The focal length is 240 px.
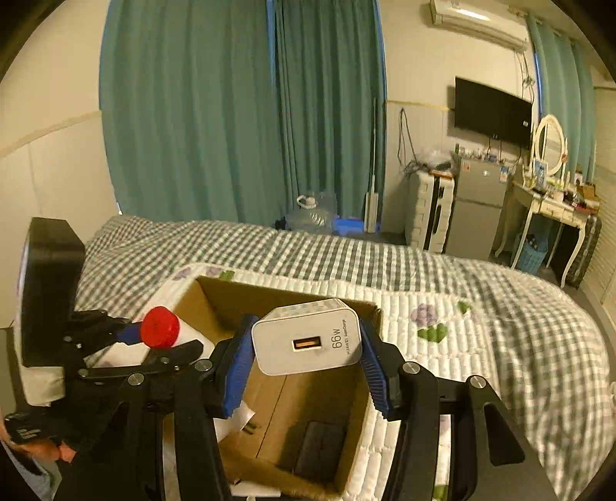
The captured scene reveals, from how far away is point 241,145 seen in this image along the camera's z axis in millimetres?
1437

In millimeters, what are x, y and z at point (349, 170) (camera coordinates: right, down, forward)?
(358, -765, 1948)

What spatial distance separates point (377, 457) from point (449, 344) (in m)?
0.17

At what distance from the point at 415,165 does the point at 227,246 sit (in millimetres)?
1666

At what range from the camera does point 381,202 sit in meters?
1.98

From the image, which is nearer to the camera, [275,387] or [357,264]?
[275,387]

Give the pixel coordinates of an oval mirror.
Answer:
(548, 145)

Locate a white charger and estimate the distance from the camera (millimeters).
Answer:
(308, 337), 101 millimeters

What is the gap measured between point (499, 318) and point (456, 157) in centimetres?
147.6

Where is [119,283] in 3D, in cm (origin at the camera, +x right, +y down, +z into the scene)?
(-37.2, 4.9, 35.9)

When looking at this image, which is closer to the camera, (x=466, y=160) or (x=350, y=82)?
(x=466, y=160)

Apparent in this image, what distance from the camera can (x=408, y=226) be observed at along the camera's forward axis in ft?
5.57

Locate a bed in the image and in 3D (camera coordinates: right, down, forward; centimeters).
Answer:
(481, 293), at (29.7, 5.9, 32.4)

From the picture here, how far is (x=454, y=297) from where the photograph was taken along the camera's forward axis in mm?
331

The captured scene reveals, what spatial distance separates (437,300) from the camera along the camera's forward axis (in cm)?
33.4

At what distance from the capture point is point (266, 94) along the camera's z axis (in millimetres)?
1576

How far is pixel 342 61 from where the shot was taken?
4.748ft

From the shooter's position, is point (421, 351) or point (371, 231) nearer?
point (421, 351)

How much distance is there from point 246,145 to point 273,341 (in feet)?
5.49

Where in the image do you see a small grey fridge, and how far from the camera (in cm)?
(477, 200), 128.7 cm

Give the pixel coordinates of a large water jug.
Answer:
[312,214]

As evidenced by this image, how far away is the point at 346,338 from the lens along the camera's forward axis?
0.10 meters

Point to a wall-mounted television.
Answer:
[492,110]
